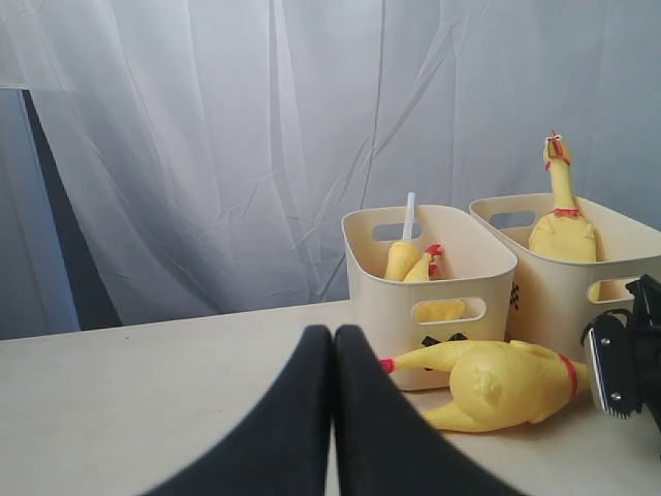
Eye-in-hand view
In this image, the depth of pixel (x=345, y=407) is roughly 3 inches.
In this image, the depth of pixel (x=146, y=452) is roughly 20 inches.
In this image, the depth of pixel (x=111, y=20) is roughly 30 inches.
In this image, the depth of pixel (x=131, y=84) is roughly 32 inches.
